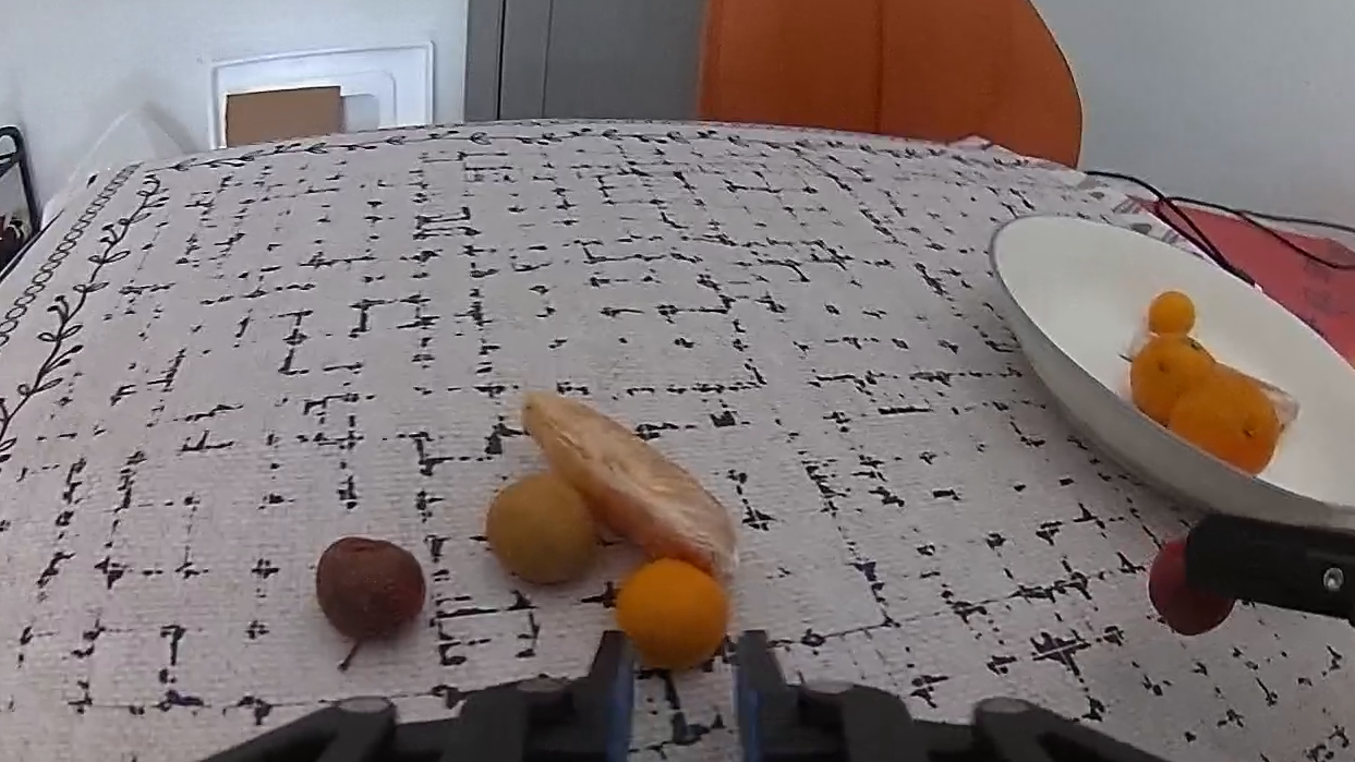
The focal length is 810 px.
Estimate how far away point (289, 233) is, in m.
0.32
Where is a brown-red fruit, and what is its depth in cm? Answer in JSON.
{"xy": [371, 588], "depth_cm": 16.5}
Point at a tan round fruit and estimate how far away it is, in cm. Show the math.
Position in the image: (542, 530)
Opposite edges: (512, 481), (574, 581)
Span in the image = sqrt((574 - 512)^2 + (581 - 481)^2) = 118 px
Actual span: about 2.8 cm
Depth = focal length * actual span / span in the image = 810 * 2.8 / 118 = 19.2 cm
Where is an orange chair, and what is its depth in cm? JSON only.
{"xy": [883, 26], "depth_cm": 75.4}
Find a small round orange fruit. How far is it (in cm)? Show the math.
Position in the image: (673, 612)
Opposite edges: (643, 563), (707, 662)
Span in the image = sqrt((707 - 643)^2 + (662 - 563)^2) = 118 px
Actual span: about 2.6 cm
Depth = focal length * actual span / span in the image = 810 * 2.6 / 118 = 17.8 cm
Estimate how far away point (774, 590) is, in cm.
20.2
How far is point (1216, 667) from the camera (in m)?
0.20
